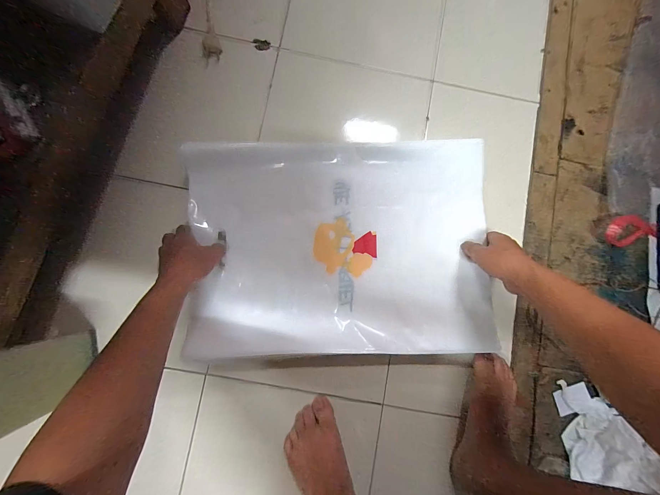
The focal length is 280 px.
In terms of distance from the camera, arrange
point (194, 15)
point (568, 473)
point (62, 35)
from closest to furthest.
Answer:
point (62, 35) → point (568, 473) → point (194, 15)

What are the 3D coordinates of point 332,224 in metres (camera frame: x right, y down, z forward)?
(0.004, -0.039, 0.486)

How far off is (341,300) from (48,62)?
0.52 m

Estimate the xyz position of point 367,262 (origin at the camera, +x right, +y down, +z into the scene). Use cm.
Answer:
(6.4, 2.5, 48.5)

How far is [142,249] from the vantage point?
619mm

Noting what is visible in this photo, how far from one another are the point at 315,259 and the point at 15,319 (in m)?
0.43

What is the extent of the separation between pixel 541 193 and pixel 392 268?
315 millimetres

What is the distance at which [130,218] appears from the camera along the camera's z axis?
1.876 ft

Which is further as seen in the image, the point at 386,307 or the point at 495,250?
the point at 386,307

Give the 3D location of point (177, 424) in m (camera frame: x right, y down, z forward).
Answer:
(-0.236, 0.273, 0.439)

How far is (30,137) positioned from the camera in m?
0.36

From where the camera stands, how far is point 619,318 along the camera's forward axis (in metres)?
0.27

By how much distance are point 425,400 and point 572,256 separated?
0.37 metres

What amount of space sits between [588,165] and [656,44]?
0.29 metres

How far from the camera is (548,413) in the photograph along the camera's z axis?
48.5 cm

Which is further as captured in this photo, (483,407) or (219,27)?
(219,27)

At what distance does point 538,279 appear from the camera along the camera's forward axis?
34.0cm

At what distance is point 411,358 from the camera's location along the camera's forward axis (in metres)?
0.49

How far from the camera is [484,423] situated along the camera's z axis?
439 mm

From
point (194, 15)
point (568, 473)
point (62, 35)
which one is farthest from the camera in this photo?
point (194, 15)

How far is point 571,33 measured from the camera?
551 millimetres

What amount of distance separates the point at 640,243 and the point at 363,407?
57.8 cm
